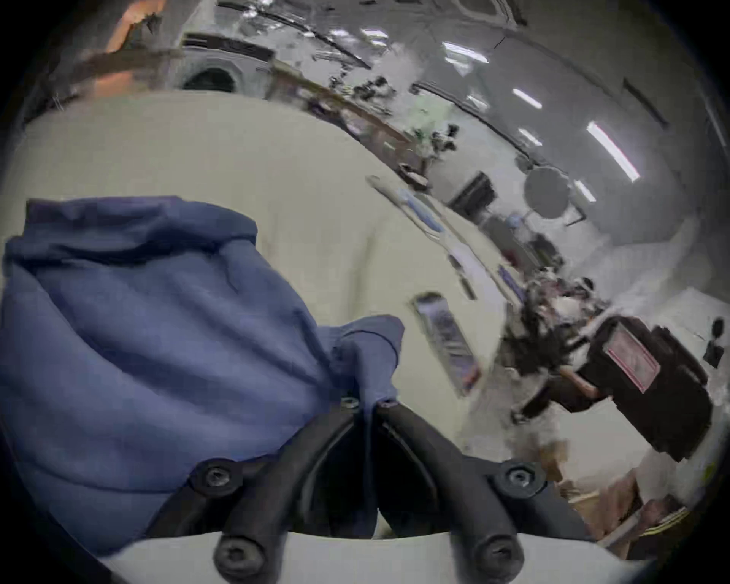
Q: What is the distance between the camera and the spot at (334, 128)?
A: 0.770 m
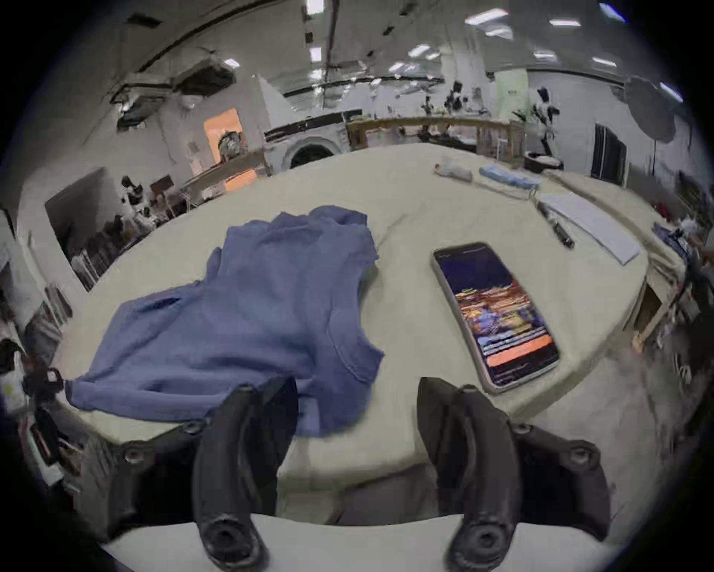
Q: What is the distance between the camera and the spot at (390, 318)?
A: 0.178 m
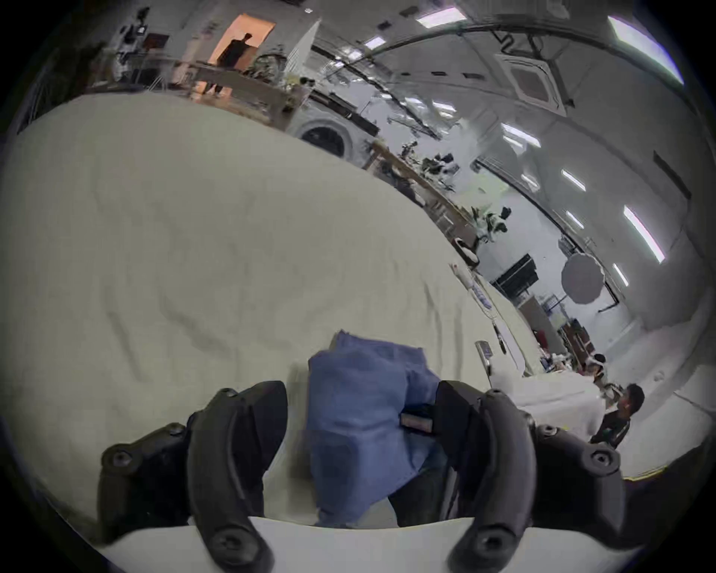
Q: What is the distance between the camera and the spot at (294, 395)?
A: 0.165 m
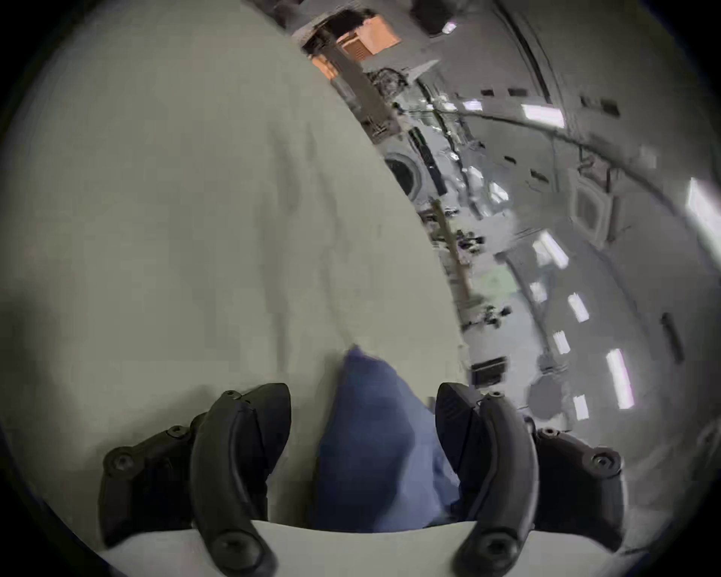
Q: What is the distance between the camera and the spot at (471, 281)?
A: 5.343 m
